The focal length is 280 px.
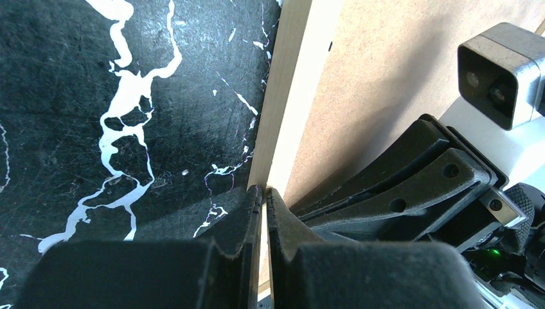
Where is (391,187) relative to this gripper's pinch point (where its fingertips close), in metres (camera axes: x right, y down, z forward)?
(0.079, 0.001, 0.022)

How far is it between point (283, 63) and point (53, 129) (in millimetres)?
82

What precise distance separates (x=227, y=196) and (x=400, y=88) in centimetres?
13.2

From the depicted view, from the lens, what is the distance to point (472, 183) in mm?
139

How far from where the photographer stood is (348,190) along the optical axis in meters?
0.179

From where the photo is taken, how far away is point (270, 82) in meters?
0.120

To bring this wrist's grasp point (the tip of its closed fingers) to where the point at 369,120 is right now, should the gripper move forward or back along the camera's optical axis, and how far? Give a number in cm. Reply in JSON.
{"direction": "forward", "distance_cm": 3.3}

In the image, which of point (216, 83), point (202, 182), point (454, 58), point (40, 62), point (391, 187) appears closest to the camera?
point (40, 62)

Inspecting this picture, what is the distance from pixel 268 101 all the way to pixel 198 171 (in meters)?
0.046

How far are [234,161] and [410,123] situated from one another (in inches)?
6.45

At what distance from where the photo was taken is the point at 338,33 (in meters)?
0.120

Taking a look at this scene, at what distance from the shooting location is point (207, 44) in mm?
95

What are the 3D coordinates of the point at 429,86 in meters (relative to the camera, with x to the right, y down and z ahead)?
(0.124, -0.054, 0.210)

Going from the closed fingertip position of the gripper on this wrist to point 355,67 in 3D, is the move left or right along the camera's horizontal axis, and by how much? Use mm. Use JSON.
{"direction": "right", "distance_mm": 47}

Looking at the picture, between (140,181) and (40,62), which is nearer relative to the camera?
(40,62)

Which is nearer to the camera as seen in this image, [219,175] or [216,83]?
[216,83]

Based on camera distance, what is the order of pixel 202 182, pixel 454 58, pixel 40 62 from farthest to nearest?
pixel 454 58, pixel 202 182, pixel 40 62

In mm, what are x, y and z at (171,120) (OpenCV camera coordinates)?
(-36, -14, 105)

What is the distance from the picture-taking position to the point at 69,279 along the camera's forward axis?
0.031 m

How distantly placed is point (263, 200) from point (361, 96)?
81mm

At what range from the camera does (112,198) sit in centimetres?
10.9

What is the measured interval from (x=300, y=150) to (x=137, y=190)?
0.084 meters

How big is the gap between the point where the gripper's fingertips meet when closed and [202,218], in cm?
3.7

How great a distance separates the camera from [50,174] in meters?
0.089

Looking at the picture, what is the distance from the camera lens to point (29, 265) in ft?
0.346

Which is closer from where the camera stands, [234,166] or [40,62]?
[40,62]

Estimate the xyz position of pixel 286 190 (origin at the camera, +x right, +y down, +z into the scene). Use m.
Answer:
(0.012, 0.020, 0.174)
